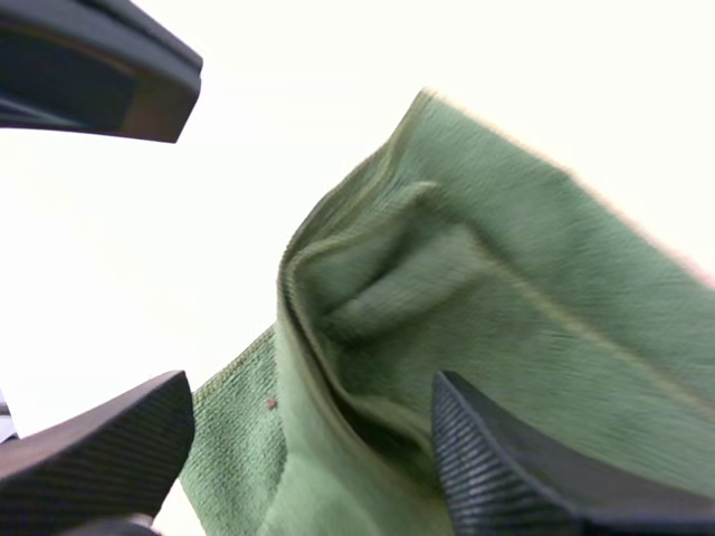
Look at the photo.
The depth of pixel (515,469) is 6.7 centimetres.
Pixel (80,402) is at a depth of 25.5 centimetres.
Along the camera's viewing axis, pixel (521,520) is 6.5 centimetres out.
Pixel (257,155) appears at a camera distance of 27.5 centimetres.
By my estimate, pixel (493,38) is 24.5 centimetres from the camera.
Pixel (644,249) and pixel (257,155) are 21.7 centimetres apart.
